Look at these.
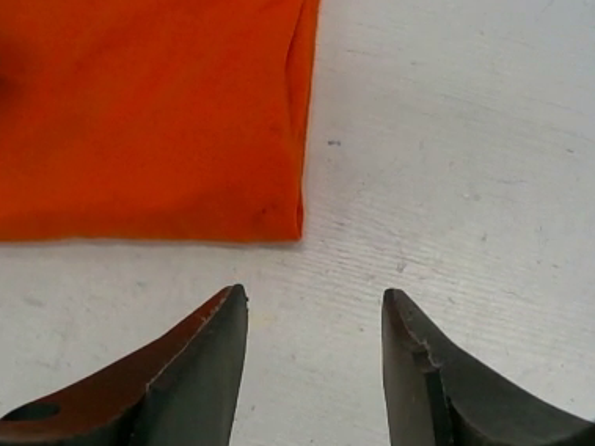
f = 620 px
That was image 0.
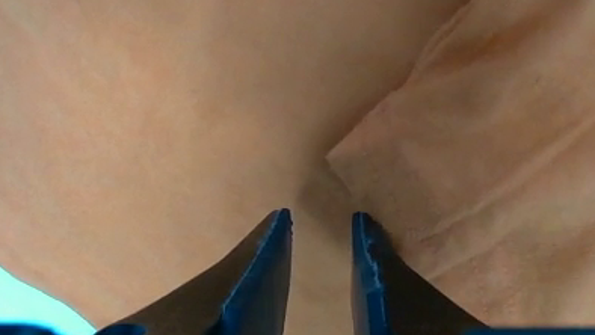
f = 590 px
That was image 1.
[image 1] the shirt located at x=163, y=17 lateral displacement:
left by 40 mm
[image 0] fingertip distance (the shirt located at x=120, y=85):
228 mm
